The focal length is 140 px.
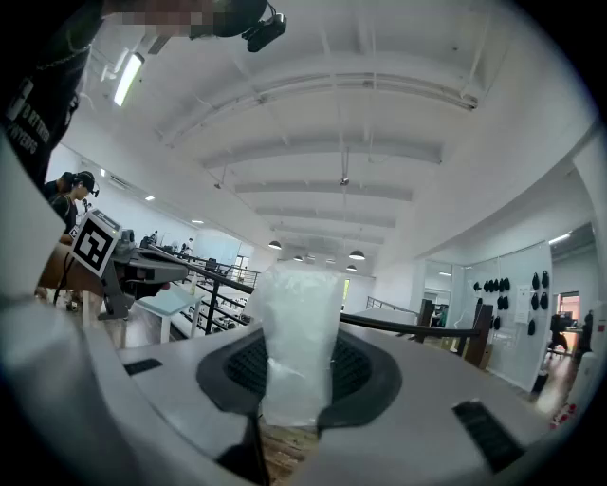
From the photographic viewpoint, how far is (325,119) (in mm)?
1848

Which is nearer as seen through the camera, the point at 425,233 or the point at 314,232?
the point at 425,233

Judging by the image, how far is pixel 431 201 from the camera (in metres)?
2.14

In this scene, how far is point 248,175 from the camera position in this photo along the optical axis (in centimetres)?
384.4

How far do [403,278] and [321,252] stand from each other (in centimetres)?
422.0

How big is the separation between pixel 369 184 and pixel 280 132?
92.31 inches

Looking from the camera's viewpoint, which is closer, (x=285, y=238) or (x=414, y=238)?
(x=414, y=238)

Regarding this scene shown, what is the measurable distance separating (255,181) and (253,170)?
576 mm

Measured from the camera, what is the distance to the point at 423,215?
2.45m

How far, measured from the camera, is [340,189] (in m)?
3.57

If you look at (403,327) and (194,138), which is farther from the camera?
(194,138)

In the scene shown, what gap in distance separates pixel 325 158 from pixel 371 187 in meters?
1.39

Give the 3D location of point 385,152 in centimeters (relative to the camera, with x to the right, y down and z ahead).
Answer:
(137.2, -157.7, 198.2)

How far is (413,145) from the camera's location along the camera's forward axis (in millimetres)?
1784

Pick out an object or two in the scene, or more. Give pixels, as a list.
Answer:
- tissue pack [299, 331]

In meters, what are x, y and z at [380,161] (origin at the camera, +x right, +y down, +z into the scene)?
(1.318, -1.445, 2.094)

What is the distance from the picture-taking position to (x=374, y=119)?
161.9 centimetres

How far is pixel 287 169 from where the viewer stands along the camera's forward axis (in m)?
3.35
